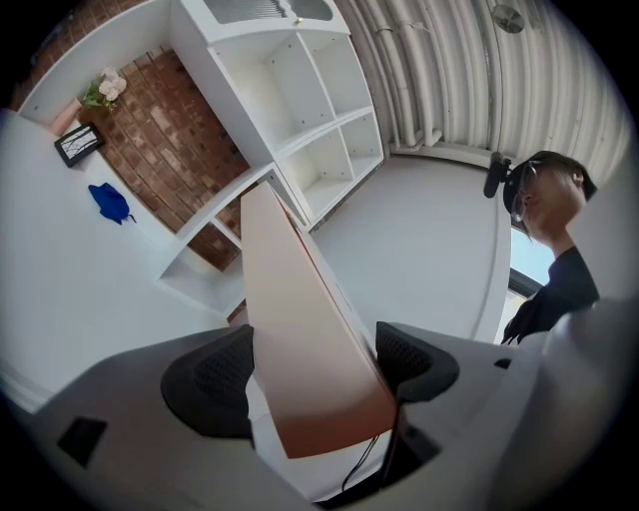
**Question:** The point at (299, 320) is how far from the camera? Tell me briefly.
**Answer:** Approximately 0.079 metres.

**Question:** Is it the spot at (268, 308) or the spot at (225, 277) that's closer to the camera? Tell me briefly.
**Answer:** Should be the spot at (268, 308).

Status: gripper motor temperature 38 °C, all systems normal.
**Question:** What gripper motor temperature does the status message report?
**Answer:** The status message reports a gripper motor temperature of 38 °C.

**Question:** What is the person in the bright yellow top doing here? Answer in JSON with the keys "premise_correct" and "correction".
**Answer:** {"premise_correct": false, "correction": "The person's top is dark, not bright yellow."}

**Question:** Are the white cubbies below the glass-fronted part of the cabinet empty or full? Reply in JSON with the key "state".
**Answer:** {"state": "empty"}

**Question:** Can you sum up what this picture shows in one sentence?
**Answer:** A gripper with black fingers holds a pale pinkish box-like object near white shelving and a brick-patterned surface, while a person in dark clothing and glasses stands to the right.

